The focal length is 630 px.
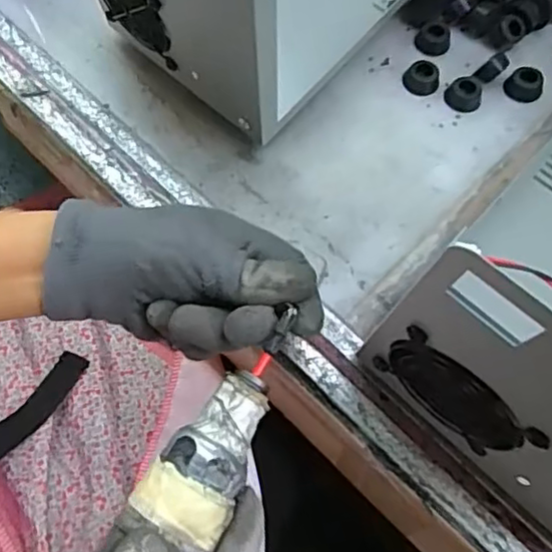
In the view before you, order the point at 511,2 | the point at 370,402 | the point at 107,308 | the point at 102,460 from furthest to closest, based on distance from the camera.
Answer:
1. the point at 511,2
2. the point at 102,460
3. the point at 370,402
4. the point at 107,308

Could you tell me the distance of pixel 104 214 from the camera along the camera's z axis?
30.8 cm

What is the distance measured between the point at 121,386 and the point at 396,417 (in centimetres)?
22.7

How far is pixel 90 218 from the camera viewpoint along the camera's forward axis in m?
0.304

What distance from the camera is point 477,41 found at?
0.474 m

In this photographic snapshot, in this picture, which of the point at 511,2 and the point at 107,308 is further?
the point at 511,2

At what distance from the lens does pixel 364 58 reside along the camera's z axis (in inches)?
17.95

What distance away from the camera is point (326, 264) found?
0.397 metres

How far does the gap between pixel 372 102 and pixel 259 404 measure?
0.250m

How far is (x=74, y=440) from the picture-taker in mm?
439

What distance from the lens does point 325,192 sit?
417 millimetres

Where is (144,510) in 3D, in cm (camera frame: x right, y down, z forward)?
(-5.6, 9.8, 26.6)

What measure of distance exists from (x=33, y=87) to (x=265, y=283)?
0.247 metres

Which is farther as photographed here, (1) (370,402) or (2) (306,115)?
(2) (306,115)

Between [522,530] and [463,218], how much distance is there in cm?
17.9

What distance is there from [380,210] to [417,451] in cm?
14.7

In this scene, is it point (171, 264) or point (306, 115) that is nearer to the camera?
point (171, 264)

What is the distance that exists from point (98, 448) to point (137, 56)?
0.280 m

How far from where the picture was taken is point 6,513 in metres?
0.411

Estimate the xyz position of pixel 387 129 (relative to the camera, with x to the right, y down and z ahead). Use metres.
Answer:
(0.073, -0.101, 0.439)

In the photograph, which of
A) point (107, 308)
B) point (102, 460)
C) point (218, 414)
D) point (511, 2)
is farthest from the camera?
point (511, 2)

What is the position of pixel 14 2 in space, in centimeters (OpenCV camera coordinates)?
(-20.6, -21.5, 46.0)

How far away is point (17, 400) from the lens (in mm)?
451
